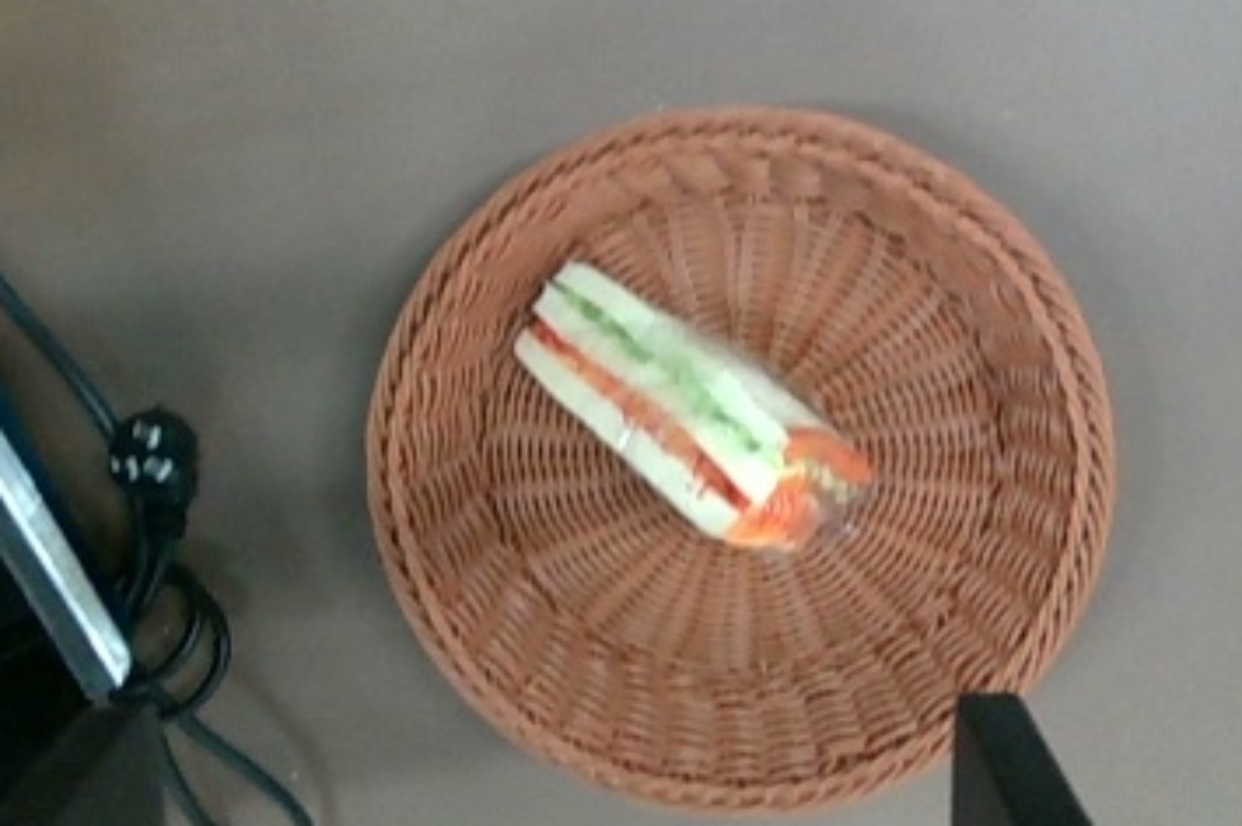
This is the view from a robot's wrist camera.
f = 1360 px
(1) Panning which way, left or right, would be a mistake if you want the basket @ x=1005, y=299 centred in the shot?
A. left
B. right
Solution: A
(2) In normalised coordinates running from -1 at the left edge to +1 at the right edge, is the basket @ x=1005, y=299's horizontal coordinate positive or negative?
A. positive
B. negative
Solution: A
